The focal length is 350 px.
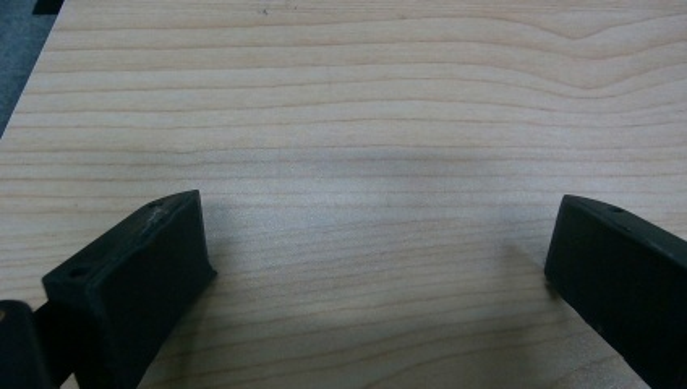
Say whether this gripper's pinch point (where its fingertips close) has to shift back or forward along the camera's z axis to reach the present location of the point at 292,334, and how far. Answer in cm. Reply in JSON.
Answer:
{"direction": "back", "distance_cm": 2.3}

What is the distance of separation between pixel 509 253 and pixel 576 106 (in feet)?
0.202

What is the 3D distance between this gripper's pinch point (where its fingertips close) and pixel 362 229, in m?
0.012

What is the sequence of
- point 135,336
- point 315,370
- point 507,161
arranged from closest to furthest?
point 135,336 < point 315,370 < point 507,161

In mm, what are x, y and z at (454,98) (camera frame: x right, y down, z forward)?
(39, -34, 122)

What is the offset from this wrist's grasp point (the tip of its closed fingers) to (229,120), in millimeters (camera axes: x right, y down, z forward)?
(-48, -32, 5)

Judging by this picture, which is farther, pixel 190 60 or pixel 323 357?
pixel 190 60

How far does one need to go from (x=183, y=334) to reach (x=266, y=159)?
5.5cm

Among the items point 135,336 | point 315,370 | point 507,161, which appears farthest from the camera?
point 507,161

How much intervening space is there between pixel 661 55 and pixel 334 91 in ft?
0.403

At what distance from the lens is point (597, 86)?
0.124 m

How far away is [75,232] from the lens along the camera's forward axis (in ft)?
0.335

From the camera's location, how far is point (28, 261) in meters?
0.098

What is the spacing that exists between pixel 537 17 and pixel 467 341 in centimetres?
12.8

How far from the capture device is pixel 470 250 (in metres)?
0.100

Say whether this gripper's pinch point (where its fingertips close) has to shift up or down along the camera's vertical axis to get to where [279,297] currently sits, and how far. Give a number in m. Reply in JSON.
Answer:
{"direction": "down", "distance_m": 0.020}

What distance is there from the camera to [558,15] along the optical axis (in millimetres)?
139

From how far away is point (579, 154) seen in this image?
112 mm

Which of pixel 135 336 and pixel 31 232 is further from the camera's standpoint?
pixel 31 232

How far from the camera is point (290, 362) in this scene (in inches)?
3.46

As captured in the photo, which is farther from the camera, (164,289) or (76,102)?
(76,102)

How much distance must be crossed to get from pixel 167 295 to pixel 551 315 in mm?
94

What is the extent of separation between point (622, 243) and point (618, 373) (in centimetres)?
4.5

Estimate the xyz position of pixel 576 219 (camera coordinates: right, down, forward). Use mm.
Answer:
(49, 5, 73)

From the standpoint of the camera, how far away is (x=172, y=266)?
0.236ft

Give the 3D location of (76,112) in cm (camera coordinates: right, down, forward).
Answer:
(-9.1, -2.8, 11.9)

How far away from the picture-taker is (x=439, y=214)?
10.4 centimetres
